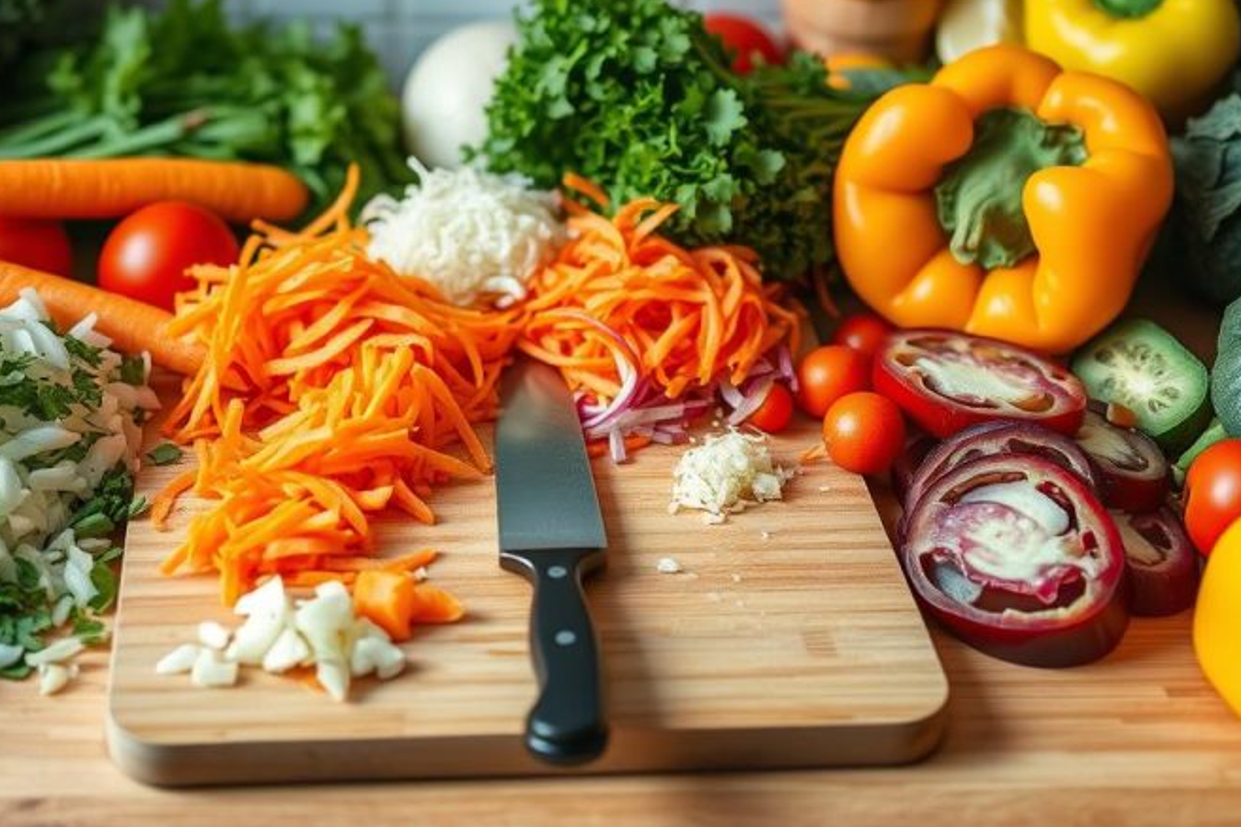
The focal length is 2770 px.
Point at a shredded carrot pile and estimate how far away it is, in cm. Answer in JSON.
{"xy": [323, 405], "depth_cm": 102.7}
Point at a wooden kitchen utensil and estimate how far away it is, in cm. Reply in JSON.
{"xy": [671, 644], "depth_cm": 94.7}
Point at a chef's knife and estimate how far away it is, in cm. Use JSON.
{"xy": [552, 556], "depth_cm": 96.5}
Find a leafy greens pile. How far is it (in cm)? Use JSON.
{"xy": [206, 97], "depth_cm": 123.6}
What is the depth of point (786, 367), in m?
1.09
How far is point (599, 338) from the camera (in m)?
1.07
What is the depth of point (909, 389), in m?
1.05
